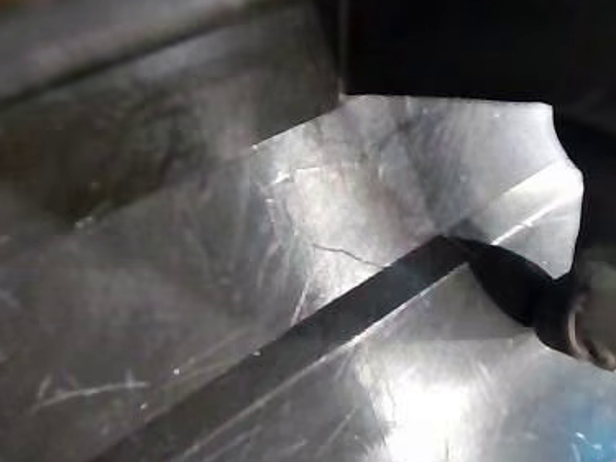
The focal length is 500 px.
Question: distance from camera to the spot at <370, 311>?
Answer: Roughly 88 millimetres from the viewpoint.

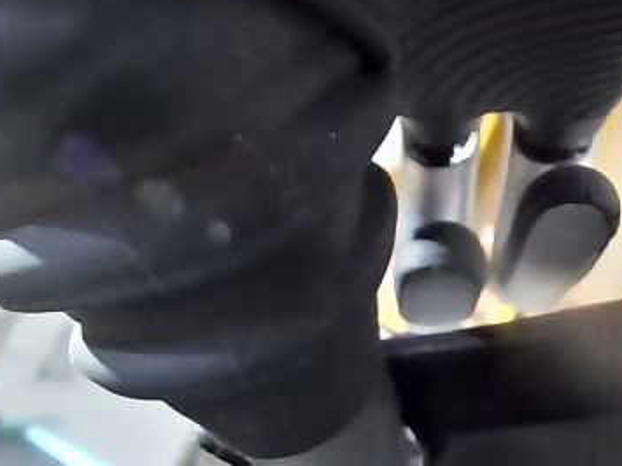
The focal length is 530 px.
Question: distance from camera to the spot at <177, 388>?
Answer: Roughly 70 millimetres from the viewpoint.

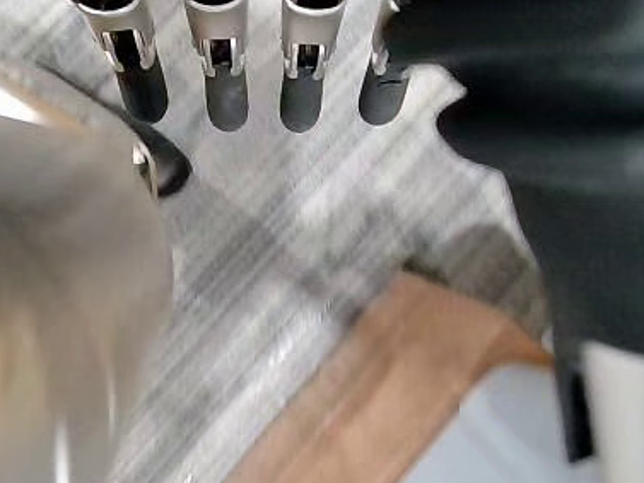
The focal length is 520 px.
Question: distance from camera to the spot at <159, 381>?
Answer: Roughly 529 millimetres from the viewpoint.

